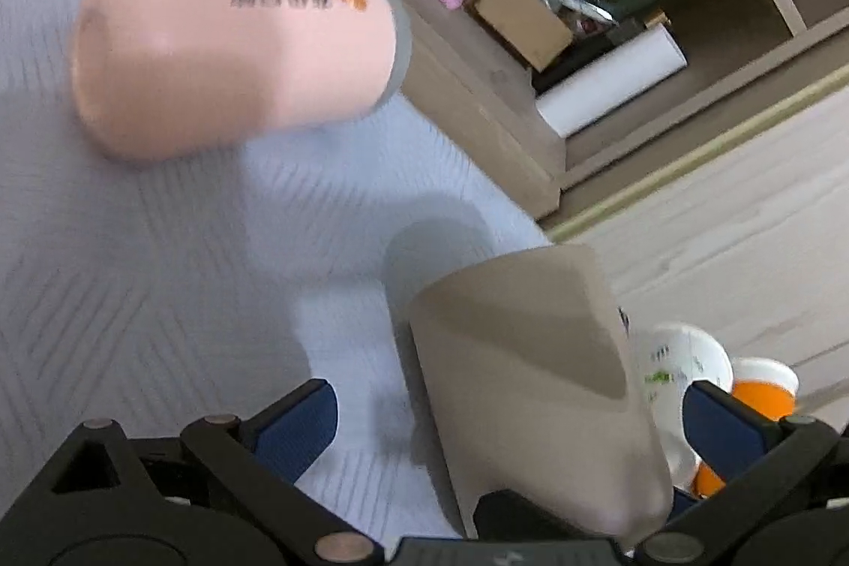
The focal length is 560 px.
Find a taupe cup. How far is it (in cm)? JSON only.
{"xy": [536, 377], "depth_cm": 17.0}
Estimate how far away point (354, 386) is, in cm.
18.2
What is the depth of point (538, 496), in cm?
15.7
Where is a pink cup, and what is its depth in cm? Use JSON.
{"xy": [236, 54], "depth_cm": 13.0}
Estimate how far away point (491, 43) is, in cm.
63.0
